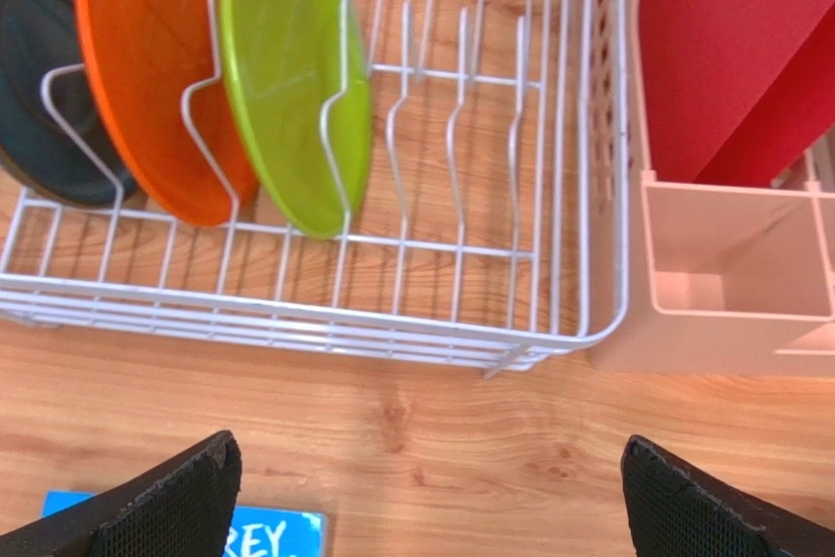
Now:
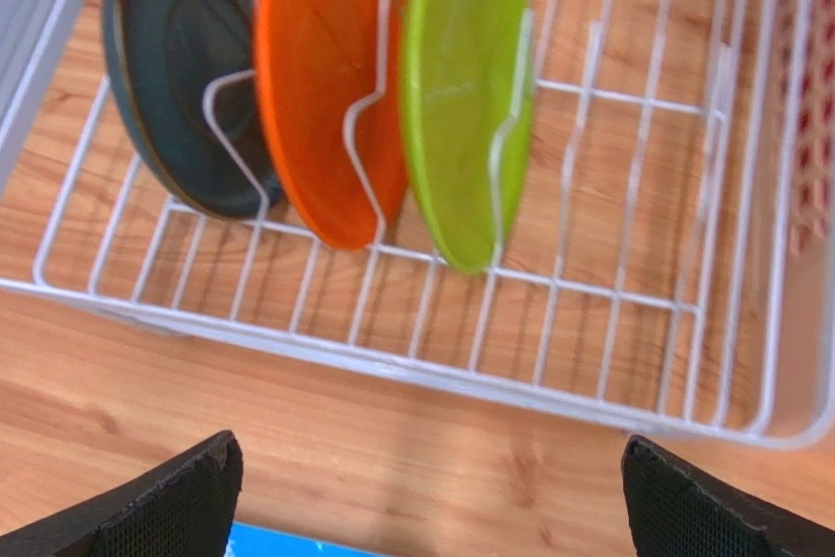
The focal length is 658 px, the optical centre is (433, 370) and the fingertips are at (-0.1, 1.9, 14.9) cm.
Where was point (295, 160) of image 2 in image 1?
[132, 136]
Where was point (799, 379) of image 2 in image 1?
[614, 301]
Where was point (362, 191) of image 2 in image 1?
[210, 171]
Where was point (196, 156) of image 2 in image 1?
[43, 148]
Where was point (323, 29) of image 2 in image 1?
[156, 19]
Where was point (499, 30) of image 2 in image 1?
[326, 19]
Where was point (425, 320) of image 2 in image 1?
[287, 292]
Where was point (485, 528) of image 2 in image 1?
[361, 476]
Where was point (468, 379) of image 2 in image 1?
[326, 334]
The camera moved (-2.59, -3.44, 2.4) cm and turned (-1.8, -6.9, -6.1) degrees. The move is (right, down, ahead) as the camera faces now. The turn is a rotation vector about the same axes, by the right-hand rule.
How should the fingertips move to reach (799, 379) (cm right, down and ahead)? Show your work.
Match in image 1: (614, 301)
Lens distortion: small
With the camera's turn undone = (614, 301) rotated by (1.8, 6.9, 6.1) degrees = (711, 302)
Shift in x = 711 − 799 = -88 px
Pixels from centre = 711 − 433 = 278 px
Depth = (focal length × move right − pixels from centre × move ahead) ÷ shift = (658 × (-2.59) − 278 × 2.4) ÷ (-88) = (-1704.22 − 667.2) ÷ (-88) = -2371.42 ÷ (-88) = 26.9 cm
Right of the camera = (x − centre x) × depth ÷ focal length = (799 − 433) × 26.9 ÷ 658 = 15.0 cm
Down from the camera = (y − centre y) × depth ÷ focal length = (379 − 370) × 26.9 ÷ 658 = 0.4 cm
From the fingertips = (right, down, depth) − fingertips = (15.0, 0.4, 26.9) − (-0.1, 1.9, 14.9) = (15.1, -1.5, 12.0) cm
If I closed now, would that point be between the fingertips? no
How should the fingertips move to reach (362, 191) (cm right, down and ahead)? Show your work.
Match in image 1: (210, 171)
Lens distortion: small
With the camera's turn undone = (210, 171) rotated by (1.8, 6.9, 6.1) degrees = (316, 137)
Shift in y = 137 − 191 = -54 px
Pixels from centre = 137 − 370 = -233 px
Depth = (focal length × move down − pixels from centre × move ahead) ÷ shift = (658 × (-3.44) − (-233) × 2.4) ÷ (-54) = (-2263.52 − (-559.2)) ÷ (-54) = -1704.32 ÷ (-54) = 31.6 cm
Right of the camera = (x − centre x) × depth ÷ focal length = (362 − 433) × 31.6 ÷ 658 = -3.4 cm
Down from the camera = (y − centre y) × depth ÷ focal length = (191 − 370) × 31.6 ÷ 658 = -8.6 cm
From the fingertips = (right, down, depth) − fingertips = (-3.4, -8.6, 31.6) − (-0.1, 1.9, 14.9) = (-3.3, -10.5, 16.7) cm
If I closed now, would that point be between the fingertips? no
